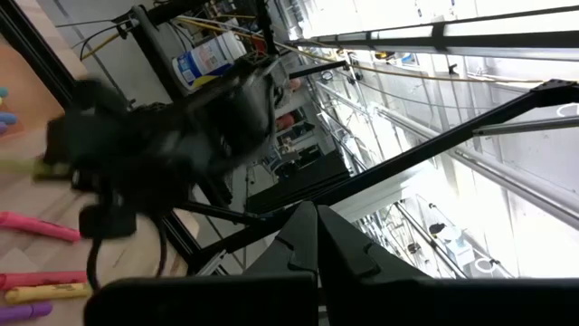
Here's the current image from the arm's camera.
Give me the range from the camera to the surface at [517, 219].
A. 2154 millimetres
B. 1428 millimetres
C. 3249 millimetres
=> C
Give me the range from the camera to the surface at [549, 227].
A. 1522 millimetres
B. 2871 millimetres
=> B
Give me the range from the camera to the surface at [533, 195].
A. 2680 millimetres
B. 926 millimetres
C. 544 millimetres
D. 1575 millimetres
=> A
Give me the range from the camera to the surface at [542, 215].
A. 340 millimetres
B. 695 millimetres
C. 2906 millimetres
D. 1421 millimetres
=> C
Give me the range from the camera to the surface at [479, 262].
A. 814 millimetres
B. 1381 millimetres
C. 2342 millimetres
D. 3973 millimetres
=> D
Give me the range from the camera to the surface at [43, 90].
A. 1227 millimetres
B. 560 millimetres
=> B
